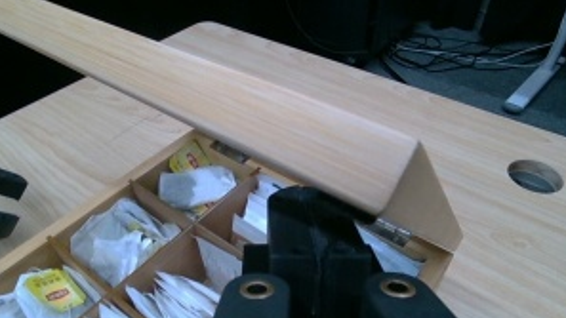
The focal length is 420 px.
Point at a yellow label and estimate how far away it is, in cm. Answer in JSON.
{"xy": [52, 286], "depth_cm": 26.3}
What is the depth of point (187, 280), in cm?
26.5
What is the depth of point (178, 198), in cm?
31.5
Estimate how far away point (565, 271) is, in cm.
32.9
